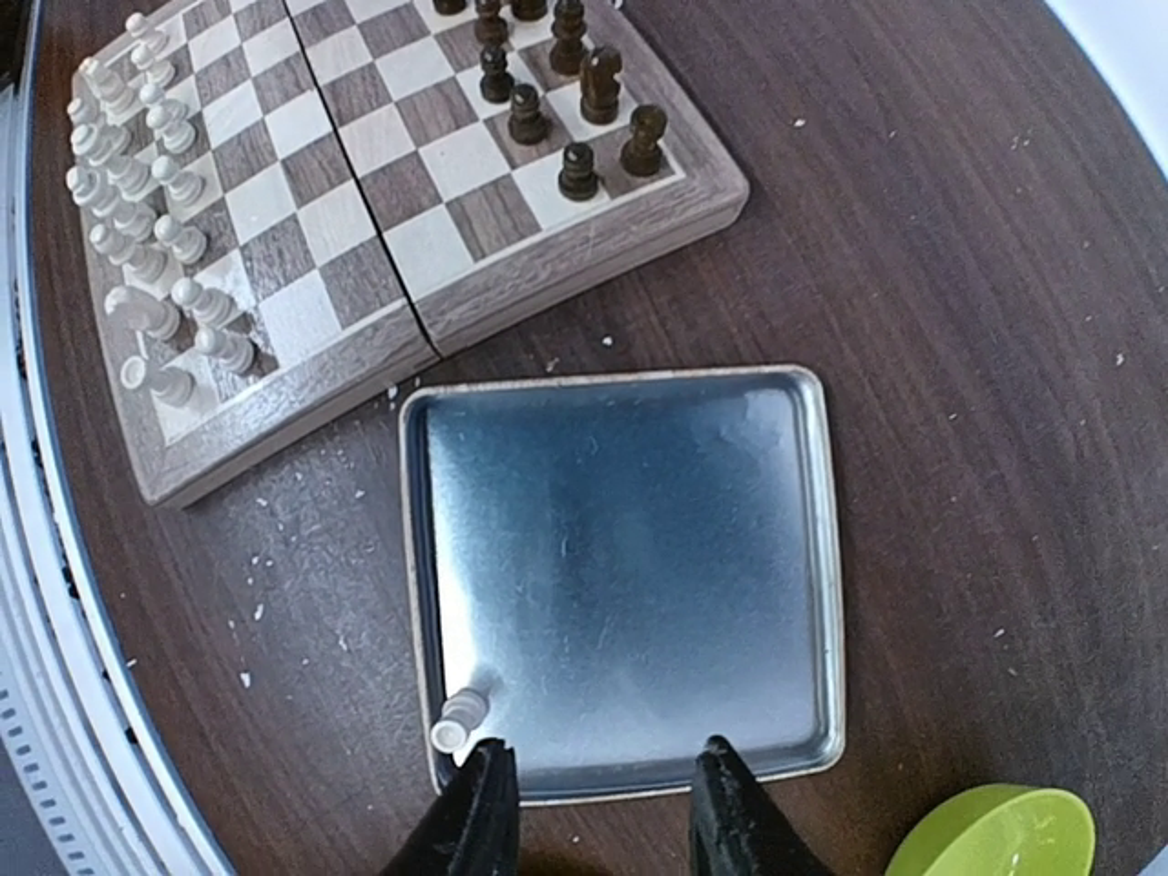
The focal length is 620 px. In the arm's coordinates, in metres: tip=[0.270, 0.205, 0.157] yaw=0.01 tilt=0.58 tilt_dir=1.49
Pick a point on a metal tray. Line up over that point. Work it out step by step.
Metal tray: at (623, 539)
Where the gripper would land: (581, 635)
Gap right in the picture ≈ 0.017 m
Gap up in the picture ≈ 0.038 m
Picture right, in the arm's axes = (cos(yaw), sin(yaw)) = (cos(0.01), sin(0.01)) = (1.000, 0.010)
Picture up, in the arm's axes = (-sin(yaw), cos(yaw)) = (-0.010, 1.000)
Move = gap right × picture right + gap up × picture up = 0.017 × (1.000, 0.010) + 0.038 × (-0.010, 1.000) = (0.017, 0.038) m
Target = tip + move = (0.270, 0.205) + (0.017, 0.038) = (0.287, 0.243) m
Distance to move = √(0.017² + 0.038²) = 0.042 m
Already lined up (within 0.02 m)? 0.042 ≥ 0.02, so no
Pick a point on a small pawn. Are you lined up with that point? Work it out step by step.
Small pawn: at (225, 345)
Where the gripper would land: (581, 635)
Gap right in the picture ≈ -0.132 m
Gap up in the picture ≈ 0.108 m
Picture right, in the arm's axes = (cos(yaw), sin(yaw)) = (cos(0.01), sin(0.01)) = (1.000, 0.010)
Picture up, in the arm's axes = (-sin(yaw), cos(yaw)) = (-0.010, 1.000)
Move = gap right × picture right + gap up × picture up = -0.132 × (1.000, 0.010) + 0.108 × (-0.010, 1.000) = (-0.133, 0.107) m
Target = tip + move = (0.270, 0.205) + (-0.133, 0.107) = (0.137, 0.312) m
Distance to move = √((-0.133)² + 0.107²) = 0.171 m
Lined up (within 0.02 m)? 0.171 ≥ 0.02, so no
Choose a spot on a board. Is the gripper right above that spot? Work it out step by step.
Board: at (378, 223)
Where the gripper would land: (581, 635)
Gap right in the picture ≈ -0.079 m
Gap up in the picture ≈ 0.162 m
Picture right, in the arm's axes = (cos(yaw), sin(yaw)) = (cos(0.01), sin(0.01)) = (1.000, 0.010)
Picture up, in the arm's axes = (-sin(yaw), cos(yaw)) = (-0.010, 1.000)
Move = gap right × picture right + gap up × picture up = -0.079 × (1.000, 0.010) + 0.162 × (-0.010, 1.000) = (-0.081, 0.161) m
Target = tip + move = (0.270, 0.205) + (-0.081, 0.161) = (0.189, 0.366) m
Distance to move = √((-0.081)² + 0.161²) = 0.180 m
Lined up (within 0.02 m)? 0.180 ≥ 0.02, so no
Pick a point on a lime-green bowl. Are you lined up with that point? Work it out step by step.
Lime-green bowl: at (995, 829)
Where the gripper would land: (581, 635)
Gap right in the picture ≈ 0.198 m
Gap up in the picture ≈ -0.119 m
Picture right, in the arm's axes = (cos(yaw), sin(yaw)) = (cos(0.01), sin(0.01)) = (1.000, 0.010)
Picture up, in the arm's axes = (-sin(yaw), cos(yaw)) = (-0.010, 1.000)
Move = gap right × picture right + gap up × picture up = 0.198 × (1.000, 0.010) + (-0.119) × (-0.010, 1.000) = (0.199, -0.117) m
Target = tip + move = (0.270, 0.205) + (0.199, -0.117) = (0.469, 0.088) m
Distance to move = √(0.199² + (-0.117)²) = 0.231 m
Lined up (within 0.02 m)? 0.231 ≥ 0.02, so no
